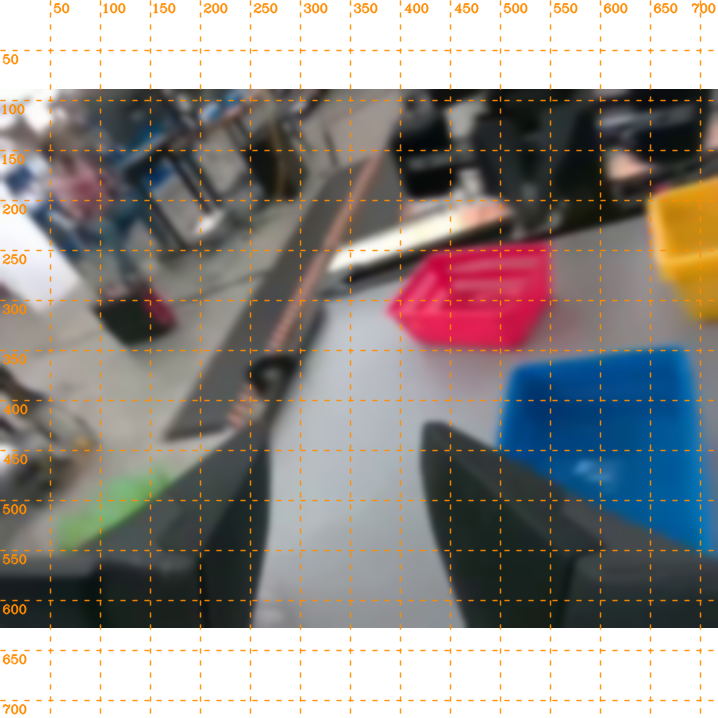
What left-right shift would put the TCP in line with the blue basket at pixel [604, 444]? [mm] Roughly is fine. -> Right: 216 millimeters.
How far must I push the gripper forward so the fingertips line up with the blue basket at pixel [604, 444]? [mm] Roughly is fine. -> 257 millimeters.
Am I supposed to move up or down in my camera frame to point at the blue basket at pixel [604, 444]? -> Down.
